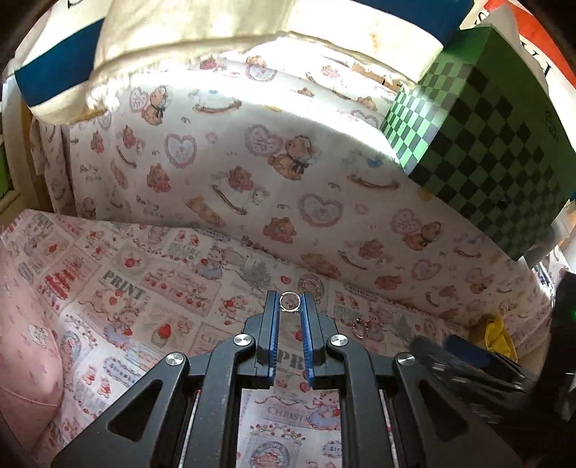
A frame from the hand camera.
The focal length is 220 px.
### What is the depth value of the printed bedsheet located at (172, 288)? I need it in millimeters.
169 millimeters

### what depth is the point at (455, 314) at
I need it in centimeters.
23.3 centimeters

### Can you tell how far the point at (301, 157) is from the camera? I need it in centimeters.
15.4 centimeters

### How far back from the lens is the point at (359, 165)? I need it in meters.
0.147 meters

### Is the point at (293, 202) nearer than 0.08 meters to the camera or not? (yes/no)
no

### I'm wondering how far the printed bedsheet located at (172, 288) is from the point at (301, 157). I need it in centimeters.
15.0 centimeters

